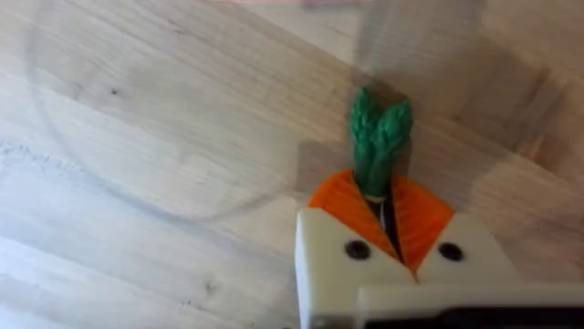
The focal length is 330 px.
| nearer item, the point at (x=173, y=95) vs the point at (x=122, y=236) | point at (x=173, y=95) |
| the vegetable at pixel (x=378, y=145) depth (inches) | 7.3 |
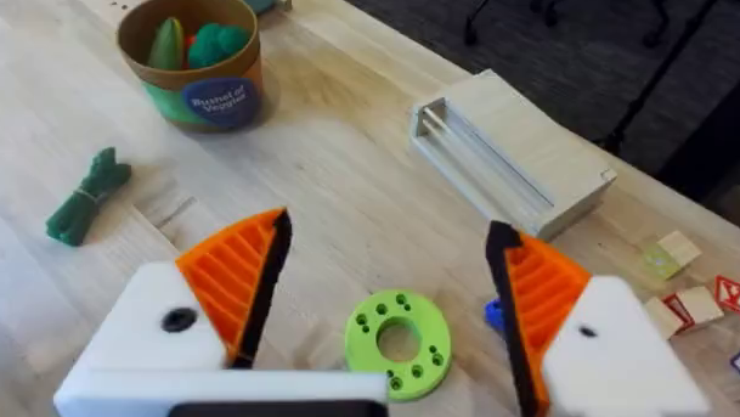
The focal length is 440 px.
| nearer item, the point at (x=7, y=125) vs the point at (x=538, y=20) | point at (x=7, y=125) |
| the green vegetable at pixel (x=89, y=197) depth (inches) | 16.9 |
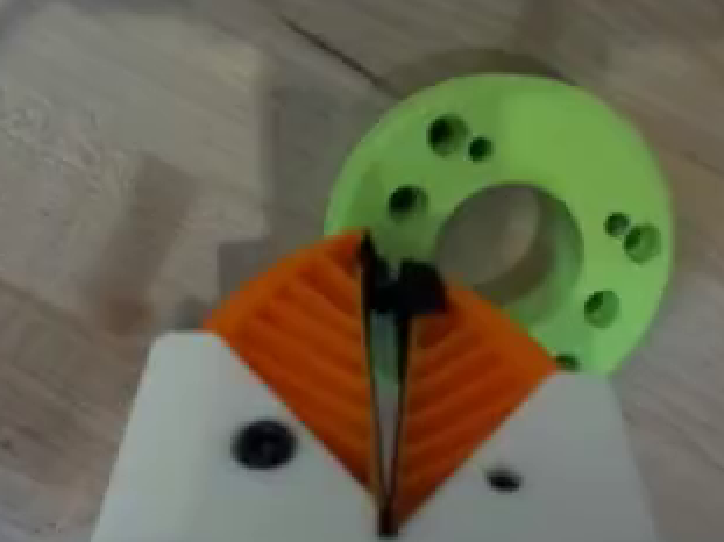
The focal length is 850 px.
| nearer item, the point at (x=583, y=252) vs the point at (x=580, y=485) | point at (x=580, y=485) |
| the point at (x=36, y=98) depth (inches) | 8.0 |
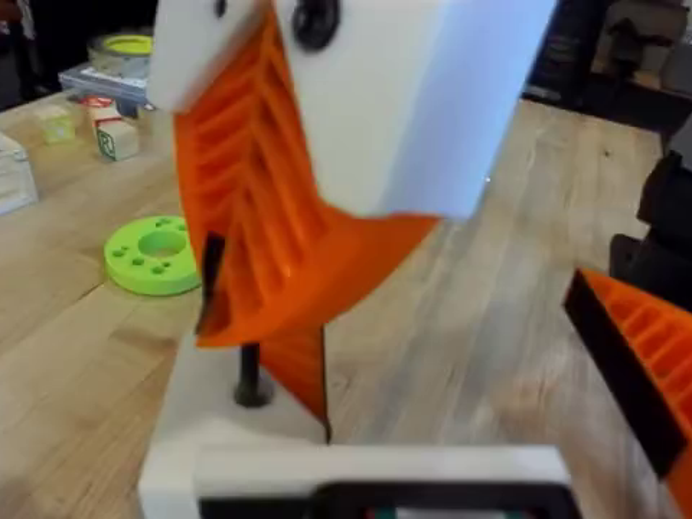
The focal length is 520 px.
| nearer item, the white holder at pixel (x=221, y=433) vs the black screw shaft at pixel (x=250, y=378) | white holder |
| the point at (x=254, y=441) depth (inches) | 5.2 |
